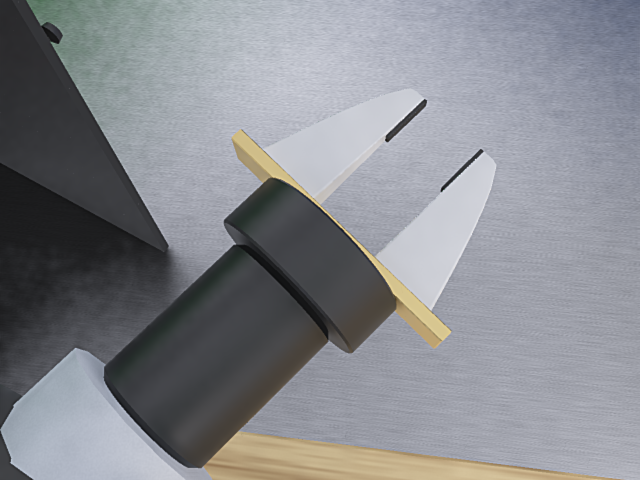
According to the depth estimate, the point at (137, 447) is 0.267 m from the camera.
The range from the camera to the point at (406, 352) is 1.275 m.
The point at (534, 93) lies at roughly 1.470 m from the camera.
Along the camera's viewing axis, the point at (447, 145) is 1.435 m out.
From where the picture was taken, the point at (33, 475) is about 0.265 m away.
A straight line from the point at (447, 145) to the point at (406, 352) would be 0.400 m long.
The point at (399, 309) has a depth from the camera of 0.317 m.
